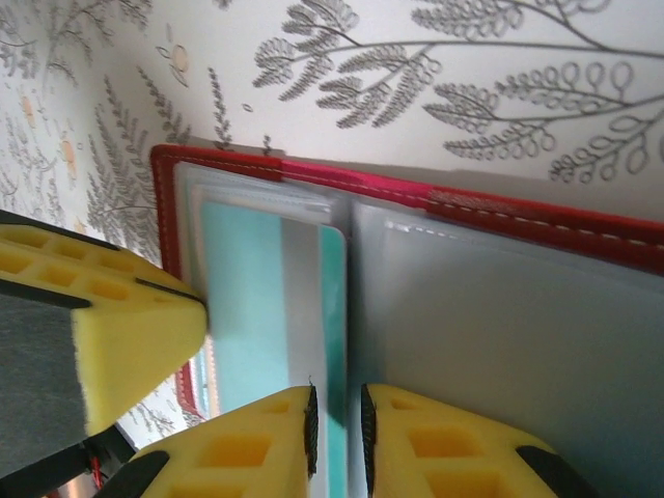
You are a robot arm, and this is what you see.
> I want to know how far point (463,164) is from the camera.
7.2 centimeters
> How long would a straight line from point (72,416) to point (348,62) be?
10.5 centimeters
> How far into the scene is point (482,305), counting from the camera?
7.2 centimeters
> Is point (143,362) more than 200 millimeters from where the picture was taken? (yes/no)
No
